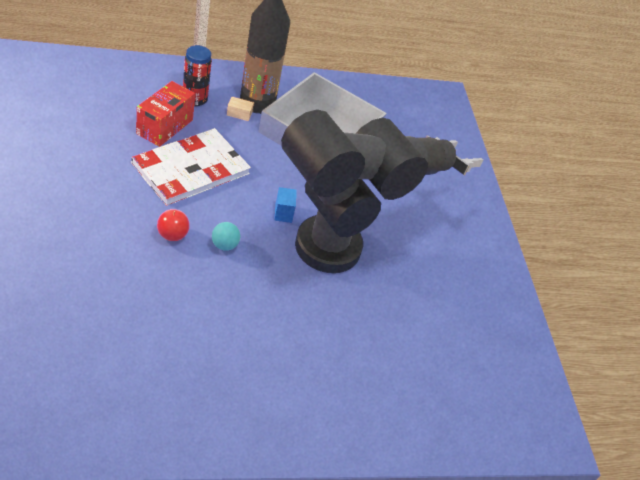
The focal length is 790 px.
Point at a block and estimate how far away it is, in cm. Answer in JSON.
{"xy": [240, 109], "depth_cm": 184.0}
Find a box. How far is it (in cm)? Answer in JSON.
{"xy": [165, 113], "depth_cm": 170.3}
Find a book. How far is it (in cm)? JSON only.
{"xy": [190, 166], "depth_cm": 169.7}
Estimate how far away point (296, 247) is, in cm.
160.9
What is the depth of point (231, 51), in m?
3.584
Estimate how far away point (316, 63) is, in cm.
364.4
